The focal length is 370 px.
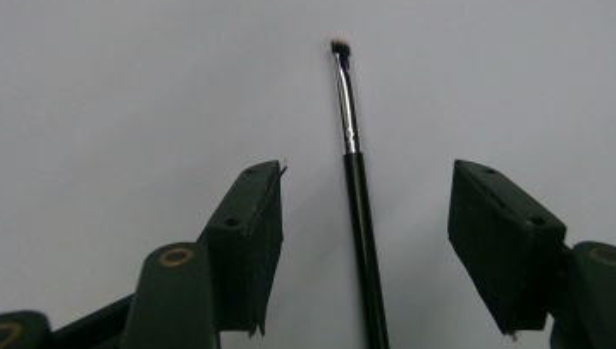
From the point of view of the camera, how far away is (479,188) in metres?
0.084

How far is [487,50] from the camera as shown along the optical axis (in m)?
0.150

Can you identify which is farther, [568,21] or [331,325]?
[568,21]

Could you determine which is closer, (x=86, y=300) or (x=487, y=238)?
(x=487, y=238)

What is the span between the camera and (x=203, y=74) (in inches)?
6.08

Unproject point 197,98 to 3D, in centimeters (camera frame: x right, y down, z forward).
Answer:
(-4.4, -3.1, 15.2)

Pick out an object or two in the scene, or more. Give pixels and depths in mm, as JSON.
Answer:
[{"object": "thin black brush", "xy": [358, 212], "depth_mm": 137}]

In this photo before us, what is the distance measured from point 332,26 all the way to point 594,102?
0.111m

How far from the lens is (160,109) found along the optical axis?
15.2cm

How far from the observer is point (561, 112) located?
143 mm

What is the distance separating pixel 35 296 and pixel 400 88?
0.512 ft

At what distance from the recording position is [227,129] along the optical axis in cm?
14.9

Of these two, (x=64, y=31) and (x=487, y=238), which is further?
(x=64, y=31)

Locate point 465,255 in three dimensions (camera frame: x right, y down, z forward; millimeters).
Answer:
(39, 20, 91)

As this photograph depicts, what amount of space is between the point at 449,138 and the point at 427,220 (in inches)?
1.33

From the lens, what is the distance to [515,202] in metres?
0.075

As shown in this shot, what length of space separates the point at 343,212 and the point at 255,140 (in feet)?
0.145

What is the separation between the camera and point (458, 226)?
9.3 cm
